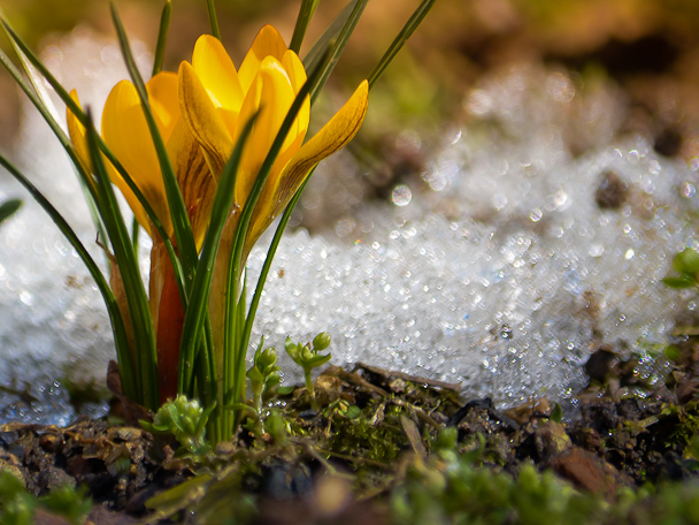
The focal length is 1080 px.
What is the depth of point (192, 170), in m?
0.234
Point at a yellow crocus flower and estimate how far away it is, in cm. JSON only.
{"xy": [205, 153], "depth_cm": 22.3}
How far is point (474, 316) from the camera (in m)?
0.295
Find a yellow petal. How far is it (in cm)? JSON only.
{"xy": [315, 154], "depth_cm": 22.6}
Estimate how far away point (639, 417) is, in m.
0.255
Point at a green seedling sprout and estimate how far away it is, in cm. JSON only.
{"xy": [310, 359], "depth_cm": 25.1}
